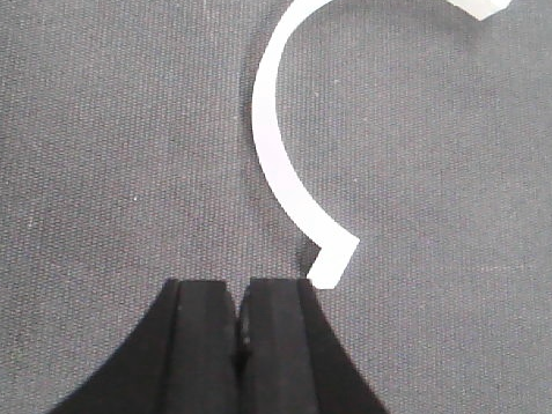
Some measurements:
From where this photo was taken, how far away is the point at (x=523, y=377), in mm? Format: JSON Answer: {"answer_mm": 295}
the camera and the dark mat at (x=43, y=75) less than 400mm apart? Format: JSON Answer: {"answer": true}
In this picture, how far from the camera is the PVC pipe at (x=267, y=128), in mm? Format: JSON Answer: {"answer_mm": 265}
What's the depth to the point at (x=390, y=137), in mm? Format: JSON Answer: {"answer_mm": 293}
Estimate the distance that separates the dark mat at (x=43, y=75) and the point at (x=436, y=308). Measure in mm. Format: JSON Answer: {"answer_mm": 216}
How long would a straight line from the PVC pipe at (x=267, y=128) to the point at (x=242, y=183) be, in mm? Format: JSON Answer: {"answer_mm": 29}
